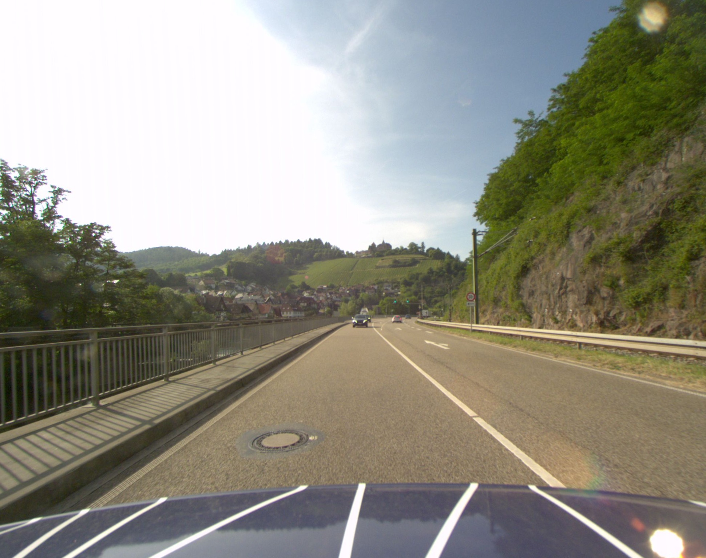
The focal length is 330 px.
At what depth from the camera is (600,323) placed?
1956cm

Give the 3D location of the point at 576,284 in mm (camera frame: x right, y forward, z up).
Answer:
(15461, 22572, -438)

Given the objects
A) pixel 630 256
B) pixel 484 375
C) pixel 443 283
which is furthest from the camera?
pixel 443 283

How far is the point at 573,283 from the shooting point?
23.1 meters

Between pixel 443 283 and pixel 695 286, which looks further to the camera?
pixel 443 283

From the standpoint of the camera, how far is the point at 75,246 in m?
37.8

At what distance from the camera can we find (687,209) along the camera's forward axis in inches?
631

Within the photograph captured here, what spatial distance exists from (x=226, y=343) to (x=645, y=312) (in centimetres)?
2010

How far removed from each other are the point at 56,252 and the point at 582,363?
146ft

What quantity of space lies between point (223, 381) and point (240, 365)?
8.14 feet

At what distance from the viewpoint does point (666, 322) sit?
1549cm

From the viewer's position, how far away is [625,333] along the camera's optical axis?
17.5 m

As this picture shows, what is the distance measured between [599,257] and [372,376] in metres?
19.3

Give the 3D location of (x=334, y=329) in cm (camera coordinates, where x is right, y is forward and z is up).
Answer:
(-174, 3234, -517)

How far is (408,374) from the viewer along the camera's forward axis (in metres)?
8.71

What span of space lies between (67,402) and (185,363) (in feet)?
10.5

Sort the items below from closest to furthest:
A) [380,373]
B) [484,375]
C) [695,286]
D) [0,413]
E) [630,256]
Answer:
[0,413] < [484,375] < [380,373] < [695,286] < [630,256]

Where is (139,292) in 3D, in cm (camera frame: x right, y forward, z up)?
(-2844, 4507, -203)

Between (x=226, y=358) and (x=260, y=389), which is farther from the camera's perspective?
(x=226, y=358)

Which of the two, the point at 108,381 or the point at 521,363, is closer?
the point at 108,381

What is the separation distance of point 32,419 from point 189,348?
3917 millimetres

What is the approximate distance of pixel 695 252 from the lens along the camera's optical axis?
14.8 m

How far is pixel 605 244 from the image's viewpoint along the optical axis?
66.0 feet
